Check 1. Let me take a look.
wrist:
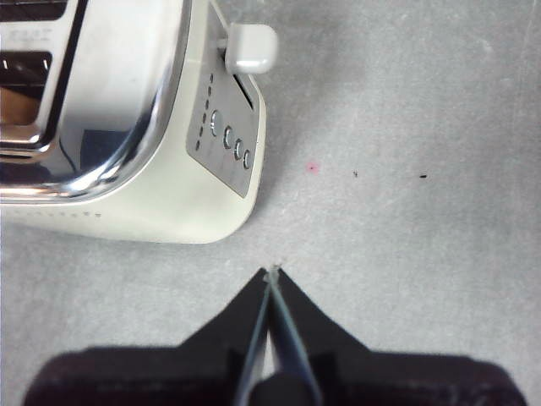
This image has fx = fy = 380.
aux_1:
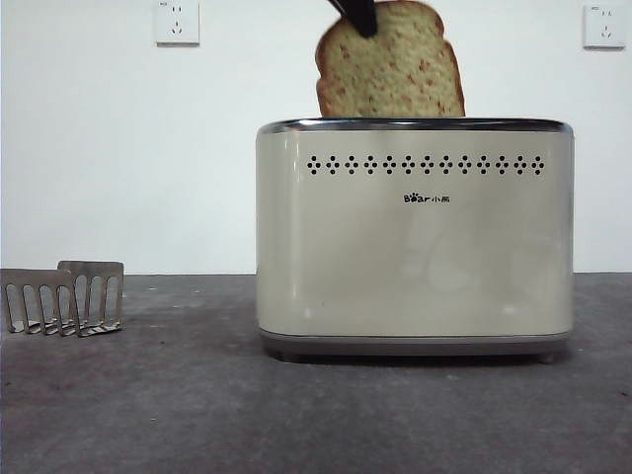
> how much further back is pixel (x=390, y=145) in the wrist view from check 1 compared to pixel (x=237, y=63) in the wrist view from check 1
Around 11.0 centimetres, I think.
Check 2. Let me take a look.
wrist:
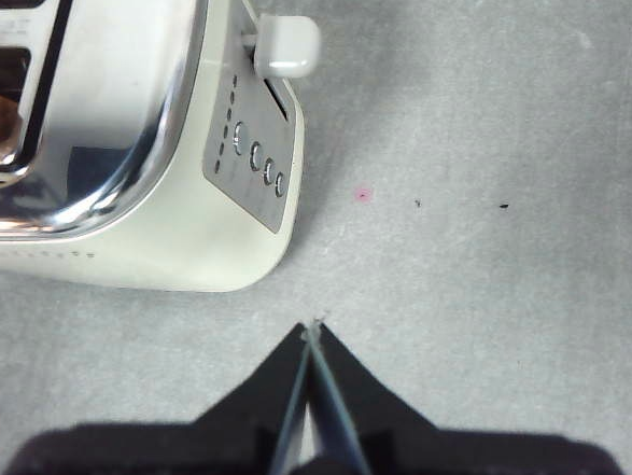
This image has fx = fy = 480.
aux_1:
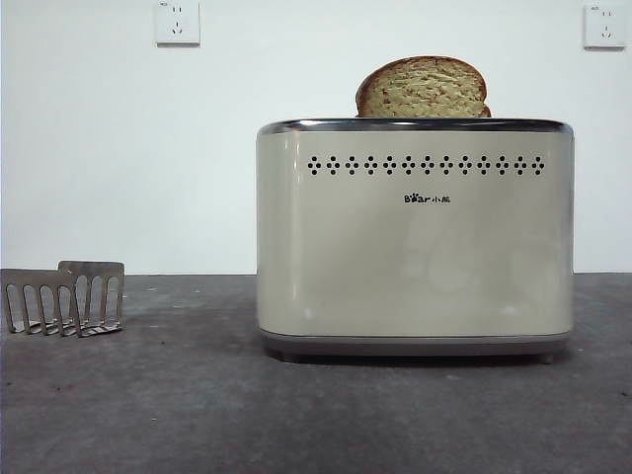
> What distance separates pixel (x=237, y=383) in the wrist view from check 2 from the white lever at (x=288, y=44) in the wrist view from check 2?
Estimated: 21.5 centimetres.
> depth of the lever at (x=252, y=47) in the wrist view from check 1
Roughly 21.2 centimetres.
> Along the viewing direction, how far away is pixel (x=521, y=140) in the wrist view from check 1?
Roughly 30.0 centimetres.
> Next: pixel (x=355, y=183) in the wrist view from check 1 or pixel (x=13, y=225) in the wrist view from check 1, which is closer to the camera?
Going with pixel (x=355, y=183) in the wrist view from check 1.
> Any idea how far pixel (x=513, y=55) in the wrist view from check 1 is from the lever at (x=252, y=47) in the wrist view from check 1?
I'd say 23.6 centimetres.
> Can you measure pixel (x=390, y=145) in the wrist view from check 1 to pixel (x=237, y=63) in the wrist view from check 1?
16.3 centimetres
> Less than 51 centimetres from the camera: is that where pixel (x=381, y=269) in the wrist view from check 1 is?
yes
